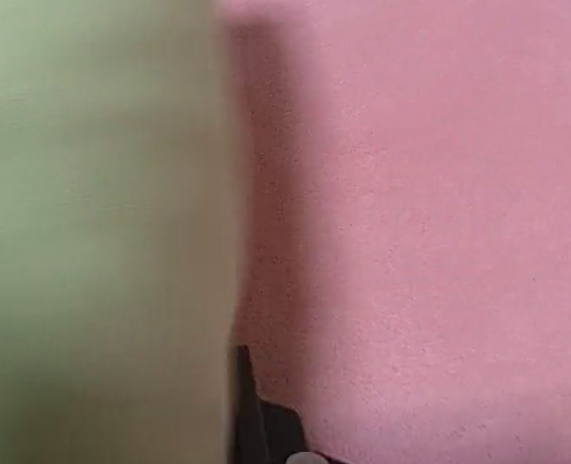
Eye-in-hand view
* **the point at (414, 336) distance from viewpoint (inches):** 5.8
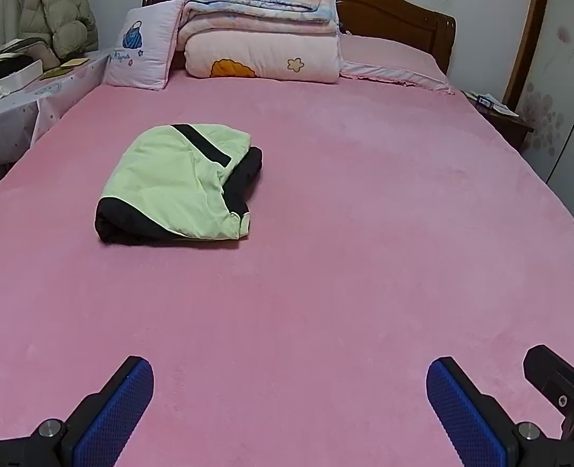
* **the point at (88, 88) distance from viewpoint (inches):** 43.9
